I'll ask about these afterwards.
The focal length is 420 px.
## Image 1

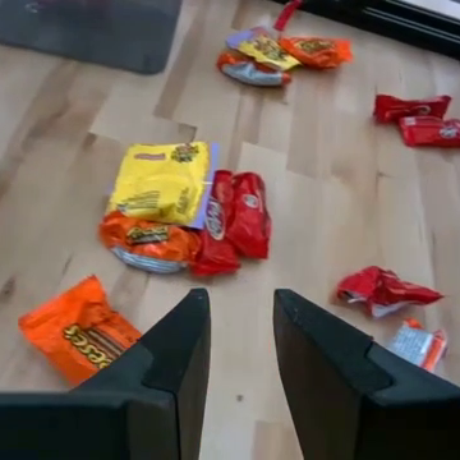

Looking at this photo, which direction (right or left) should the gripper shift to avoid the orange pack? right
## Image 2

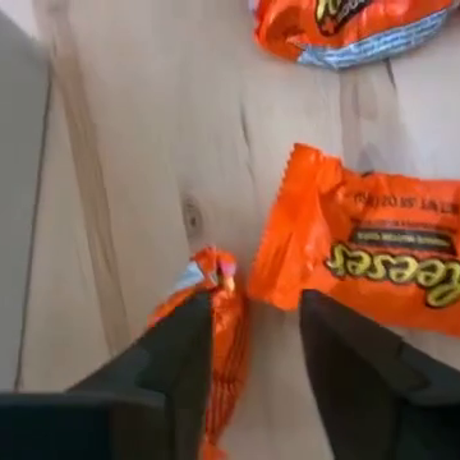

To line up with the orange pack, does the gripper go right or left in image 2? right
